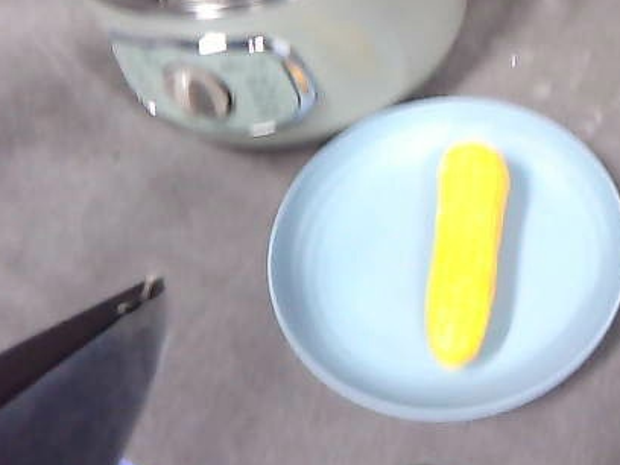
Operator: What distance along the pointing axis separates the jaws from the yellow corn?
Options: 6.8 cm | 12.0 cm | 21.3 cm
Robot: 21.3 cm
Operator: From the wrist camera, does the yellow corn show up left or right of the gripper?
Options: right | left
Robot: right
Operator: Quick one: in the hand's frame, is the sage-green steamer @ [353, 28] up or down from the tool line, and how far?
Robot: up by 0.5 cm
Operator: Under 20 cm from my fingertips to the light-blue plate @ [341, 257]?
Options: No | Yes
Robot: No
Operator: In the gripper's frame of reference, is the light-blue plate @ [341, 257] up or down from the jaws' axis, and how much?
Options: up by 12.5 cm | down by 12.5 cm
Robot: down by 12.5 cm
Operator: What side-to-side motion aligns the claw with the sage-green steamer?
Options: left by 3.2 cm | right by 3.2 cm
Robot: left by 3.2 cm
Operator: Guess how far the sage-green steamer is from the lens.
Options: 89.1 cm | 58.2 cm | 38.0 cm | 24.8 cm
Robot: 38.0 cm
